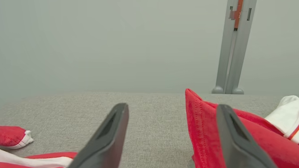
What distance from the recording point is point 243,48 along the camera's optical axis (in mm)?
679

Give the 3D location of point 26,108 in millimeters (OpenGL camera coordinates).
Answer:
(-221, -45, -409)

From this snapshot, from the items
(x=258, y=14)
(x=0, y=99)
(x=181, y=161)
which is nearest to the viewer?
(x=181, y=161)

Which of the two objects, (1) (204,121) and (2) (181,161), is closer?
(1) (204,121)

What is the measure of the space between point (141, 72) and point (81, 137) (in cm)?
44.9

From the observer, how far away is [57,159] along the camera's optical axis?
0.767 ft

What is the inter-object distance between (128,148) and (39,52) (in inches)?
23.12

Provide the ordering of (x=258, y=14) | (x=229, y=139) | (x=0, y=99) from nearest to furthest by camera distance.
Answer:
(x=229, y=139) < (x=258, y=14) < (x=0, y=99)

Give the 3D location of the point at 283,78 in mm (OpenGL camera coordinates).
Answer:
(450, 19, -707)

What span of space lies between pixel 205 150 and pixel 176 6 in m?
0.524

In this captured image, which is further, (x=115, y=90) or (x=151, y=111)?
(x=115, y=90)

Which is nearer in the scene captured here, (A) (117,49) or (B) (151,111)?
(B) (151,111)

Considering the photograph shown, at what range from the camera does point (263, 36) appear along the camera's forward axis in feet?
2.157

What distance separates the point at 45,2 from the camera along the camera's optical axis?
26.51 inches

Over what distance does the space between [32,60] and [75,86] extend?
0.155 meters

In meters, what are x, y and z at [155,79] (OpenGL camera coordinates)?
(0.022, 0.015, -0.753)

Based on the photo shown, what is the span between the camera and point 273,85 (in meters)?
0.720

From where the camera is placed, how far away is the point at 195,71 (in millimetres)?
729

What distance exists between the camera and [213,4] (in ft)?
2.094

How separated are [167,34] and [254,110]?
0.389 meters

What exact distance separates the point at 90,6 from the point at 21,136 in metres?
0.471

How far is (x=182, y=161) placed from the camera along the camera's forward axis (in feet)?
0.872

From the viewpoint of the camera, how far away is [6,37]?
0.728 metres
